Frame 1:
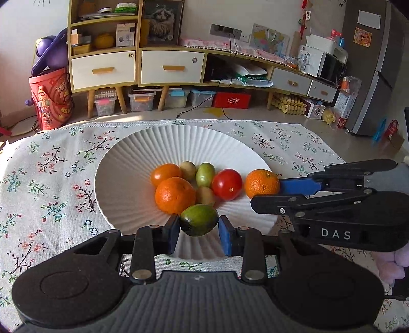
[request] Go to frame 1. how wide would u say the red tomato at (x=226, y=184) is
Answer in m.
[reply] That'd be about 0.035 m.
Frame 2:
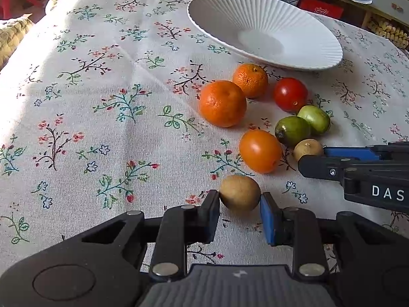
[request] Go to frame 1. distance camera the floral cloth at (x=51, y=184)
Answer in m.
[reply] I'd say 0.204 m.
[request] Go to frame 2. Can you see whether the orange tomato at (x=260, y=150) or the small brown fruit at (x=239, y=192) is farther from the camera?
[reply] Probably the orange tomato.
